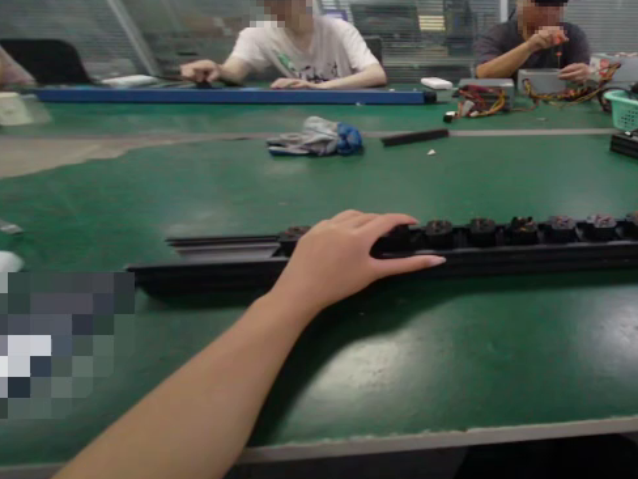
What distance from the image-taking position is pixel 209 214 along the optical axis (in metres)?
0.671

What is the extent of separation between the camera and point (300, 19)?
1.683 metres

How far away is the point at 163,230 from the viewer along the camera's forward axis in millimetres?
641

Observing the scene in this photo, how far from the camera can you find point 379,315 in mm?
384

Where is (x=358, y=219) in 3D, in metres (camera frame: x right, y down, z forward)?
(0.033, -0.024, 0.393)

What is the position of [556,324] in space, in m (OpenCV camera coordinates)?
(0.187, 0.101, 0.310)

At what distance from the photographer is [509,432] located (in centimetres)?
24.2

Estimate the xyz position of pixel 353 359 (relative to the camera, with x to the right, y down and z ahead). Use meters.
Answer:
(0.027, 0.124, 0.351)

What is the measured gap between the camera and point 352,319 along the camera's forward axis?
0.391 m

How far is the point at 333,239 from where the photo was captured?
1.232ft

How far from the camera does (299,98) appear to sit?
1.355 metres

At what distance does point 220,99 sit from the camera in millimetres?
1456
